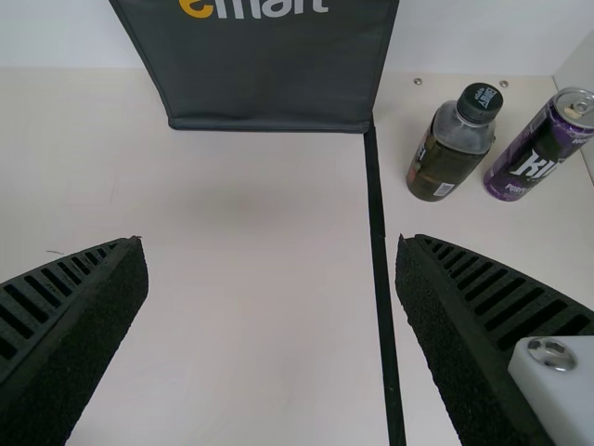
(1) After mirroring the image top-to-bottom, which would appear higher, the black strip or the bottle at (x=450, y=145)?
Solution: the black strip
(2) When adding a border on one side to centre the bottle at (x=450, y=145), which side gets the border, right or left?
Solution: right
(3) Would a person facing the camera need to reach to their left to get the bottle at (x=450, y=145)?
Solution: yes
